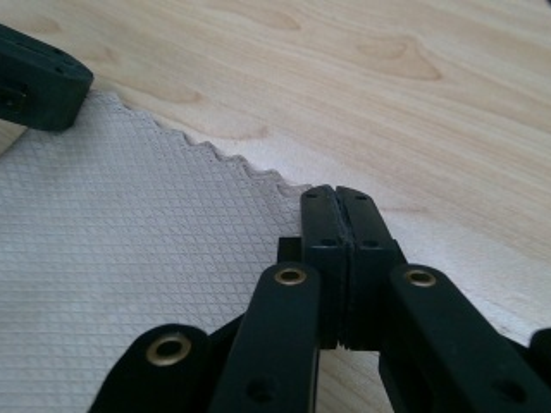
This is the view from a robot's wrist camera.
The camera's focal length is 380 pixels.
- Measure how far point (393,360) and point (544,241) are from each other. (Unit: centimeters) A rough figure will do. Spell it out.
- eight centimetres
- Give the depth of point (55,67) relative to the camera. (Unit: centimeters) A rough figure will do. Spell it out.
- thirteen centimetres
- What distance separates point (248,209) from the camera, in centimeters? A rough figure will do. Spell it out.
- eleven centimetres
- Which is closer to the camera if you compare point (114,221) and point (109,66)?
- point (114,221)
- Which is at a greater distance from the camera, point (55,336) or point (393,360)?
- point (55,336)
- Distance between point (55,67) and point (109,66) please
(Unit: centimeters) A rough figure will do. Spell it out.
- four centimetres
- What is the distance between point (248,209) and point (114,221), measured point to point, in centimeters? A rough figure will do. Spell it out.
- five centimetres
